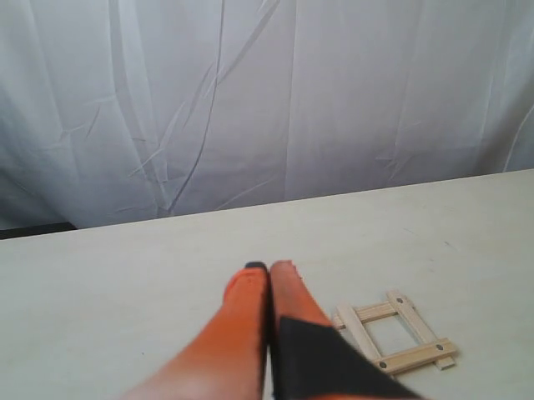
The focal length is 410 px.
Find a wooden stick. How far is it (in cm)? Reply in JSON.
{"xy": [353, 324], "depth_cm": 49.7}
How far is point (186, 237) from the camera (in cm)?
64.1
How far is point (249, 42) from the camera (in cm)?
70.5
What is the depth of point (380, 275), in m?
0.59
